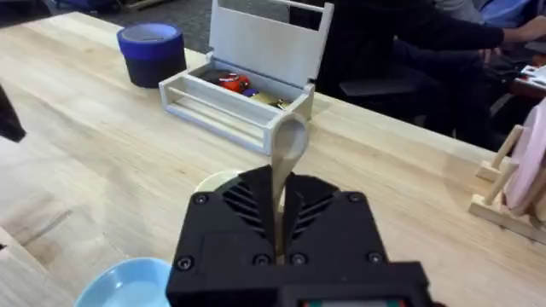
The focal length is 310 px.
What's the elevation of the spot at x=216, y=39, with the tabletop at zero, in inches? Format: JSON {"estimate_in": 3.0}
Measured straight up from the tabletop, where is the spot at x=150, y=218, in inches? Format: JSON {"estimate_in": 0.0}
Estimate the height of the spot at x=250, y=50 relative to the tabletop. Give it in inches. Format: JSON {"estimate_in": 2.9}
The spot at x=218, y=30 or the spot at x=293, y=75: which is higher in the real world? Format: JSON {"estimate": "spot at x=218, y=30"}
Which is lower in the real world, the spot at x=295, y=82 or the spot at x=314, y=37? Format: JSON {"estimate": "spot at x=295, y=82"}
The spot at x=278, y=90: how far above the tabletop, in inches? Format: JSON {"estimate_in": 1.2}
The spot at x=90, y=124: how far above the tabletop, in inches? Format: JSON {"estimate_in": 0.0}
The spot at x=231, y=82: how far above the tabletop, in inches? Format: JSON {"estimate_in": 1.3}
